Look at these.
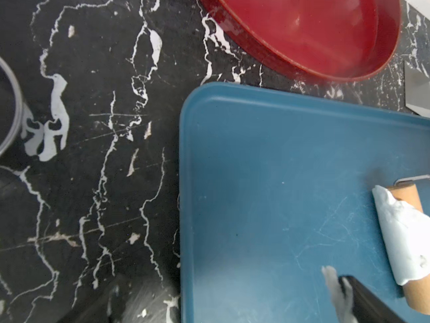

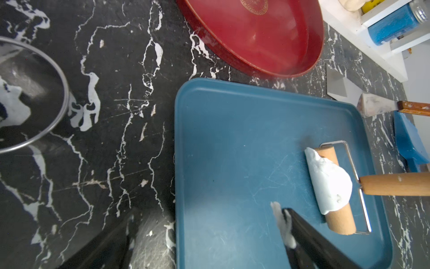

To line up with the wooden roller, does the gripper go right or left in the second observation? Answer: right
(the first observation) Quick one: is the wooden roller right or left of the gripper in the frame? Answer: right
